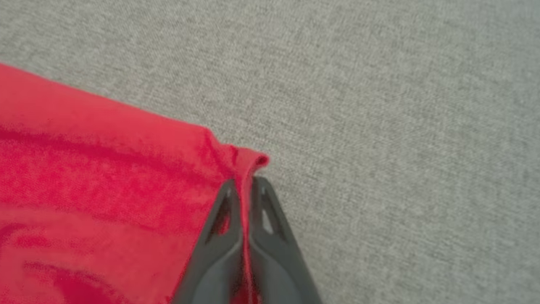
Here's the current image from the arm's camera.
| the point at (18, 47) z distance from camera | 124 millimetres |
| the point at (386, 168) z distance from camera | 127 millimetres |
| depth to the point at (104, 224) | 100 millimetres |
